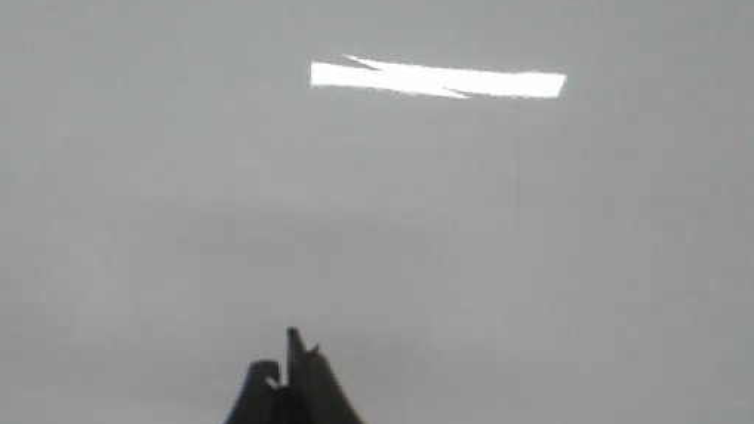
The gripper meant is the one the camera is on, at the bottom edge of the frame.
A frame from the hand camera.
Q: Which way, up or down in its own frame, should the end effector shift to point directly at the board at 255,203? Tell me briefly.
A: The gripper should go down.
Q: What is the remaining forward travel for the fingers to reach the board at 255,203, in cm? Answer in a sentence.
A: The approach-axis offset between the TCP and the board at 255,203 is 23.2 cm.
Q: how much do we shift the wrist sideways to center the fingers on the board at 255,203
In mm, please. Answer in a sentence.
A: Measured left/right from the fingertips, the board at 255,203 sits 16 mm to the left.
